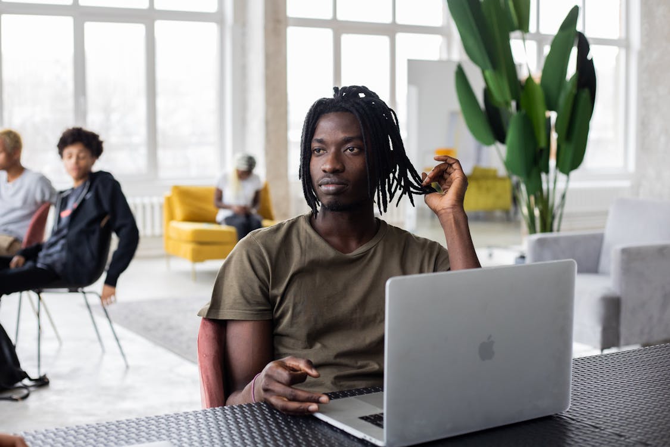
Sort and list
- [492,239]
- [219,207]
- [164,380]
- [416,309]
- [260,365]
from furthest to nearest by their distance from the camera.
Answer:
[492,239]
[219,207]
[164,380]
[260,365]
[416,309]

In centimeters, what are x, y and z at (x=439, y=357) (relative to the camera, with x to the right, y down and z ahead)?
(14, 17, 109)

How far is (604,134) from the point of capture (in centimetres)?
1230

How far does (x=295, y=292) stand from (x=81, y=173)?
286cm

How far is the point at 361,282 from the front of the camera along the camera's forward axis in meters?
1.62

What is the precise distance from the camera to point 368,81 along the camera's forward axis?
10.6 metres

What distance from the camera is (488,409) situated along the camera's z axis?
45.8 inches

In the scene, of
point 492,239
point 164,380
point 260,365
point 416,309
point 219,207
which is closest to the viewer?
point 416,309

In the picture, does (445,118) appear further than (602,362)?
Yes

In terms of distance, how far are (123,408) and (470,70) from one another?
20.5ft

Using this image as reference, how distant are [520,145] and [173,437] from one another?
13.5ft

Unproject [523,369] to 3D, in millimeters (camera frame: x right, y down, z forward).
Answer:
(266, 207, 1185)

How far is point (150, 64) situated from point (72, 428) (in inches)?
326

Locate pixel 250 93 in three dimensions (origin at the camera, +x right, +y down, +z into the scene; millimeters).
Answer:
(-947, -1457, 9375)

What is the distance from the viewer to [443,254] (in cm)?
172

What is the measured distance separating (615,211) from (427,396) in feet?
13.4

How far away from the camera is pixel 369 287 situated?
1609 millimetres

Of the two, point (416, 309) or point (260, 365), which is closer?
point (416, 309)

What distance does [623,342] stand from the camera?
4230 mm

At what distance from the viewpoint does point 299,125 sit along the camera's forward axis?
1024 centimetres

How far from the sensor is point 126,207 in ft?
13.5

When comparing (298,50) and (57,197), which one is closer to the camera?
(57,197)

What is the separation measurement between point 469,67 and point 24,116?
4.64 m
